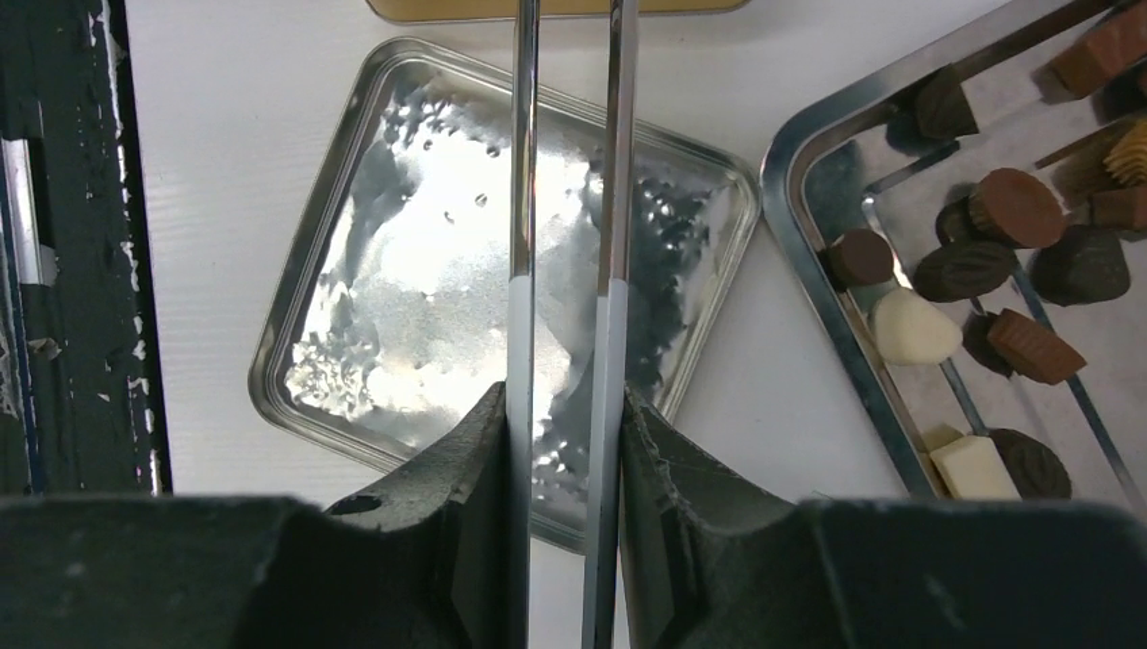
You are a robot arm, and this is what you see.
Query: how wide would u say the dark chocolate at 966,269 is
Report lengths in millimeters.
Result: approximately 23 mm
